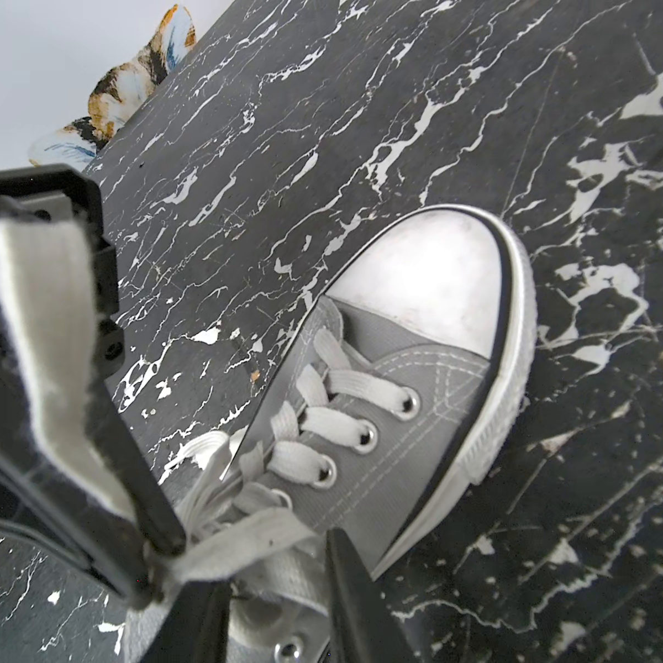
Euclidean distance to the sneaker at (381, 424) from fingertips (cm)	4.8
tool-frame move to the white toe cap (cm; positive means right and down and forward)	(5.4, -4.0, 8.3)
